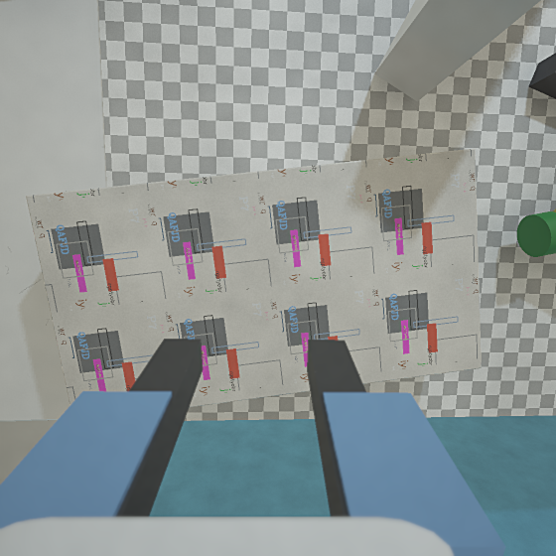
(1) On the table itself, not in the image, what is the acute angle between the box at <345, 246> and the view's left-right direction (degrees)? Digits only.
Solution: 6
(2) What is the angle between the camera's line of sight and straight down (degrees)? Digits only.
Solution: 8
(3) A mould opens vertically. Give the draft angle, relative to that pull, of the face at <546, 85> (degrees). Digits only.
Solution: 0
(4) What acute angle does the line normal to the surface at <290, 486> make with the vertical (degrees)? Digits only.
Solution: 90
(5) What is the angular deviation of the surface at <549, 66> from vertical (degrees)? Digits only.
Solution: 0
